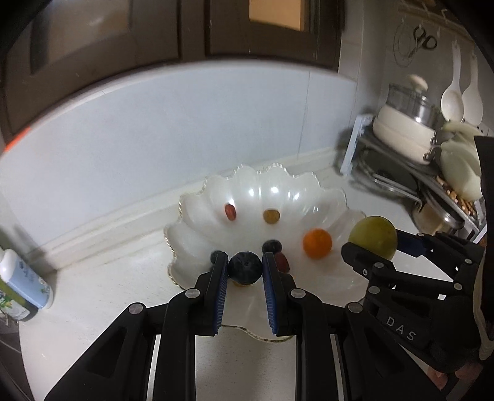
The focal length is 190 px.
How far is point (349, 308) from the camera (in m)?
0.06
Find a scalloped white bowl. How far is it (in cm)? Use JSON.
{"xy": [203, 229], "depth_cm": 28.9}
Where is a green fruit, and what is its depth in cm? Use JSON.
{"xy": [374, 233], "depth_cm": 13.1}
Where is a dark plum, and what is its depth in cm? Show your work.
Position in the image: (244, 266)
Edges: (245, 251), (245, 285)
Size in pixels = 285 - 251 = 34 px
Actual size ≈ 2.1 cm
Distance = focal length · actual size / size in pixels = 190 · 2.1 / 34 = 11.7 cm
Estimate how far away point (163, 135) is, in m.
0.24
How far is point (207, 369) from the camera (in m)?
0.17
